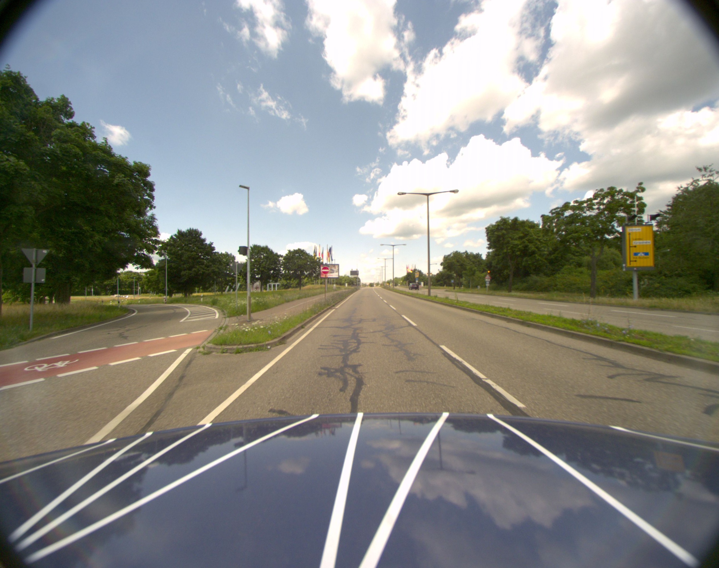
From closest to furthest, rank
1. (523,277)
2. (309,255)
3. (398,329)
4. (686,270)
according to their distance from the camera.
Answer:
(398,329) → (686,270) → (523,277) → (309,255)

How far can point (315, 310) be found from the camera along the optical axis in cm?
1255

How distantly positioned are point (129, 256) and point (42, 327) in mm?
13350

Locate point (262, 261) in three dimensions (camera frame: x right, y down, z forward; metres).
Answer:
(-26.81, -6.99, 68.88)

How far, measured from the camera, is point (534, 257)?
29.4 meters

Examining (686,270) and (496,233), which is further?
(496,233)

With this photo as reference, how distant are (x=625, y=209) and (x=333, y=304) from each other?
23.9 m

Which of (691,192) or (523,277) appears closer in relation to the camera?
(691,192)

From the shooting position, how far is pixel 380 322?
443 inches

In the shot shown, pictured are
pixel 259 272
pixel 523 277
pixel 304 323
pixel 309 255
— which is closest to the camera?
pixel 304 323

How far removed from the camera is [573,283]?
30.2 meters

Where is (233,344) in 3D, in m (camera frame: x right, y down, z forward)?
(-3.24, 1.46, 6.41)

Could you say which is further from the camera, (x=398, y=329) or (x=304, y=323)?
(x=304, y=323)

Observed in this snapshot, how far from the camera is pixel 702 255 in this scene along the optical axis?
62.8 ft

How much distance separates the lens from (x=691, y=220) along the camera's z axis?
23.4m

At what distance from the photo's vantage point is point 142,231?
74.5 ft

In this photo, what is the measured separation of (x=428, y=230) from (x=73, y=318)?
2609 cm

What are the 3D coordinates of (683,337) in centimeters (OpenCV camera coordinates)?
(968, 152, 758)

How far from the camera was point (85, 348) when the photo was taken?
26.7 ft

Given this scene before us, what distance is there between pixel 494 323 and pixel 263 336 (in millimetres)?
8644

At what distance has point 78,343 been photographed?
9001mm

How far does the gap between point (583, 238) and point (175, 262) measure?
64575mm

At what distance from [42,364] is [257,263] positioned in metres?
64.4
